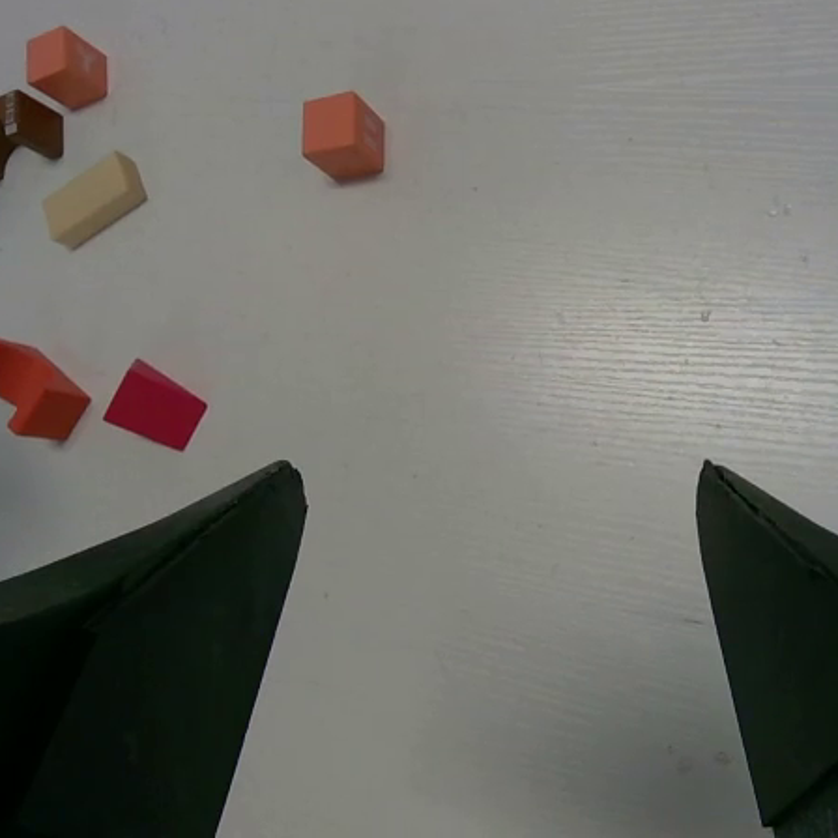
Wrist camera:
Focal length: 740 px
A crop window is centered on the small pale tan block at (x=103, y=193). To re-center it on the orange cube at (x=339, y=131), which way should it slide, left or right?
right
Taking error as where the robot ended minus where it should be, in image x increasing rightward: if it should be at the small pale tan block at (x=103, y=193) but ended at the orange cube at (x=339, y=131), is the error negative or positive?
positive
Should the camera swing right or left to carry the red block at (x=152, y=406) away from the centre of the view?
right
